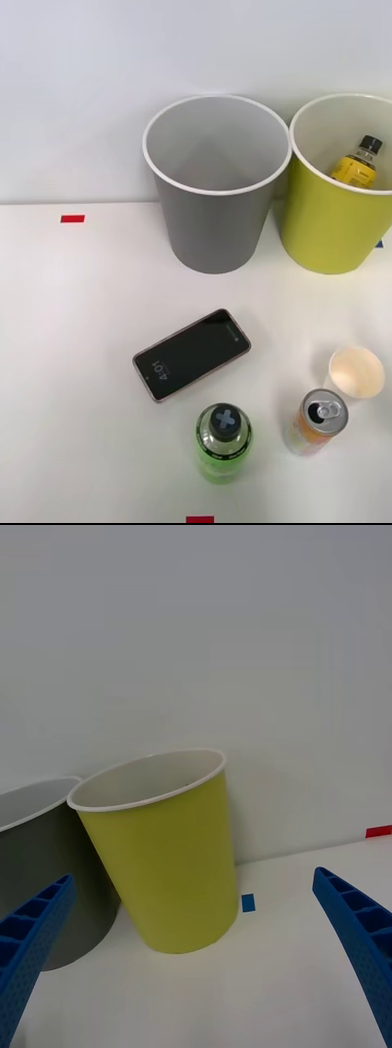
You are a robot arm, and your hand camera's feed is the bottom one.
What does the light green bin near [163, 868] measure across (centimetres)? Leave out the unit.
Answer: 16.8
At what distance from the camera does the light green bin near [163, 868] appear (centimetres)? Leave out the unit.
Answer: 36.6
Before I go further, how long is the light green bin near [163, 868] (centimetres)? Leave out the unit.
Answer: 28.0
